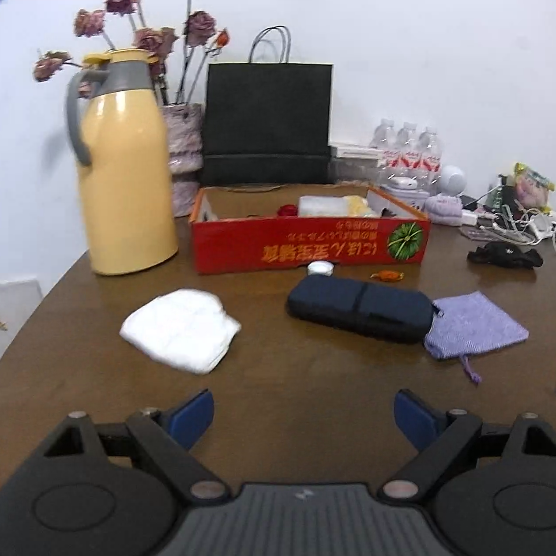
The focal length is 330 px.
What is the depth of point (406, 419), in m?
0.126
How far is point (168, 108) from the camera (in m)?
0.485
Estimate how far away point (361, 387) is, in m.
0.247
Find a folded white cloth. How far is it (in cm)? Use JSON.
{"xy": [182, 331], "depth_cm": 26.7}
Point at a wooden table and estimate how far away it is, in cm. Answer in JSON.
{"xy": [305, 386], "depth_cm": 24.6}
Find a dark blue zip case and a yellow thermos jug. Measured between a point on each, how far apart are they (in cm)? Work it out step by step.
Dark blue zip case: at (360, 309), depth ≈ 29.4 cm
Yellow thermos jug: at (124, 174), depth ≈ 33.0 cm
Difference in the image plane ≈ 31.9 cm
Depth difference = 33.0 - 29.4 = 3.6 cm
Straight-line distance = √(difference in the image plane² + depth difference²) = √(31.9² + 3.6²) = 32.1 cm
